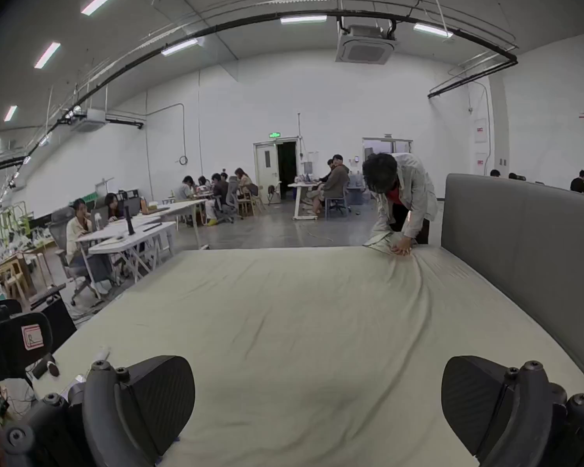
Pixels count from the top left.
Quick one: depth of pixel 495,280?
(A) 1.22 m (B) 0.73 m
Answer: (B) 0.73 m
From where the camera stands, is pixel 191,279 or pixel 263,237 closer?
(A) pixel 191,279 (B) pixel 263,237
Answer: (A) pixel 191,279
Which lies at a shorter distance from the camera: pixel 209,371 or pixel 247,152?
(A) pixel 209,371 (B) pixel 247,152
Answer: (A) pixel 209,371
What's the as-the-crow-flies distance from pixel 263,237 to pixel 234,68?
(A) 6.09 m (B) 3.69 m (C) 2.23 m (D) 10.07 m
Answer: (A) 6.09 m
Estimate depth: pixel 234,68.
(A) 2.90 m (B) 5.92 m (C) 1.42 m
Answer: (B) 5.92 m
